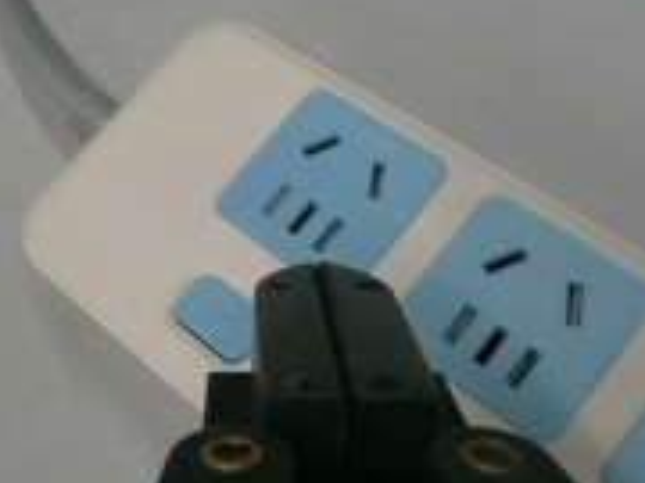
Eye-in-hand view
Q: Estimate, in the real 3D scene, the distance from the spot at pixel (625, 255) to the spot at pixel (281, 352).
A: About 0.084 m
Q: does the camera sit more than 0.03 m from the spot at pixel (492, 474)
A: Yes
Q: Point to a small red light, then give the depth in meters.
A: Not in view
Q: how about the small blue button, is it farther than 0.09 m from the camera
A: Yes
